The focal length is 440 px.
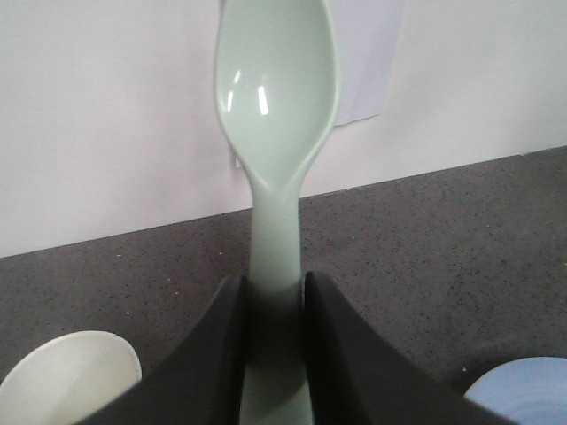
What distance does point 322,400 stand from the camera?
0.208 ft

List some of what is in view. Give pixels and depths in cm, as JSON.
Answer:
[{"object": "spoon", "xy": [275, 105], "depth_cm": 12.6}]

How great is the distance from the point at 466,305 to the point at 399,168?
0.210m

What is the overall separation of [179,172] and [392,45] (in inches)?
10.81

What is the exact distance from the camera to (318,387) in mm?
68

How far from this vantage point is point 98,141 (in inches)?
17.92

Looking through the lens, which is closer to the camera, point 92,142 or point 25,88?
point 25,88

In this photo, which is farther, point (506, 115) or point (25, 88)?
point (506, 115)

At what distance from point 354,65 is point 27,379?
398 millimetres

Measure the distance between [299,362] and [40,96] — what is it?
1.368 feet

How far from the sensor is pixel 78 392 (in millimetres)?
317

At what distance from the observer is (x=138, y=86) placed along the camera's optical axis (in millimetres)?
428

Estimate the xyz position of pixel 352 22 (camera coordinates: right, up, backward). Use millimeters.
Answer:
(75, 166, -426)

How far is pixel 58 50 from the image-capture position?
1.268ft

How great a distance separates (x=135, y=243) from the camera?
53.3 centimetres

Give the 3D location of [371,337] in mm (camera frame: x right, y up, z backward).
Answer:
(17, -26, -78)

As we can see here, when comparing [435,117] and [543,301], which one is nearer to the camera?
[543,301]

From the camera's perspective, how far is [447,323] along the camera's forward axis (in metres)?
0.438
